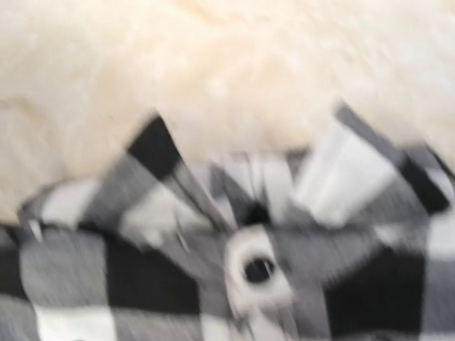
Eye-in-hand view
- How is the black button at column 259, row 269 positioned relative to the camera? Give its x, y, z in centimetres, where the axes are x right, y down, z forward.
= (1.4, 3.8, 13.5)
